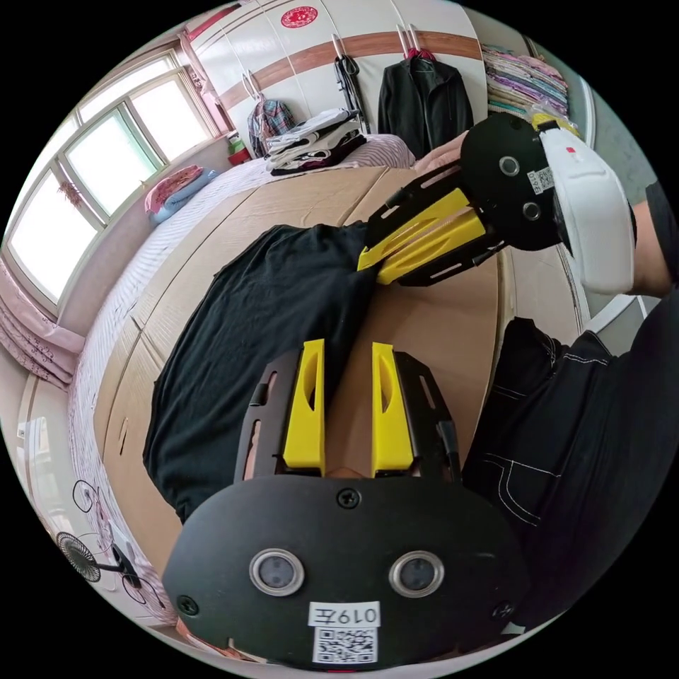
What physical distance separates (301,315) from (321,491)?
8.74 inches

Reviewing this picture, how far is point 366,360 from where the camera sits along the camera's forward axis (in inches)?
8.71

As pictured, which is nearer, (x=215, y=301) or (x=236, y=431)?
(x=236, y=431)

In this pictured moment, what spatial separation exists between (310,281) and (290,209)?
0.308 m

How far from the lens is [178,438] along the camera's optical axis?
227 mm

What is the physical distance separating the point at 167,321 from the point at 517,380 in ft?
2.261

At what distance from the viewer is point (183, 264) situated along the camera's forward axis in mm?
496

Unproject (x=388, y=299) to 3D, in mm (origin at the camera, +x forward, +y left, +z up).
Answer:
(249, -60, 56)

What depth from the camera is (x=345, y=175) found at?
44.9cm

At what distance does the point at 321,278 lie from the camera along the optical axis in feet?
0.882

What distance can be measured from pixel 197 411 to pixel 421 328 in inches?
12.89

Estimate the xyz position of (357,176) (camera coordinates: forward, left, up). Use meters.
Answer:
(0.430, -0.043, 0.455)

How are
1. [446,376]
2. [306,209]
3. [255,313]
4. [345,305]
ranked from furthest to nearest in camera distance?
[306,209], [255,313], [345,305], [446,376]

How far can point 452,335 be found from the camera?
0.693 feet

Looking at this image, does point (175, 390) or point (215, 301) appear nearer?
point (175, 390)

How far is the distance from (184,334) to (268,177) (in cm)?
88.0

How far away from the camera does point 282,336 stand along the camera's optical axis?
0.248 m

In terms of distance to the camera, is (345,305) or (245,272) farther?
(245,272)

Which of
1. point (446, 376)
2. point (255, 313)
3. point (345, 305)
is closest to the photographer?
point (446, 376)

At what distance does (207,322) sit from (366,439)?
318 millimetres

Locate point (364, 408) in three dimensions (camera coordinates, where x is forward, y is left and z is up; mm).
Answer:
(200, -24, -68)

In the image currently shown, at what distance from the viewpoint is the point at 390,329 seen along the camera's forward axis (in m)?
0.232

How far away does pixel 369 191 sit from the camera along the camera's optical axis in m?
0.379
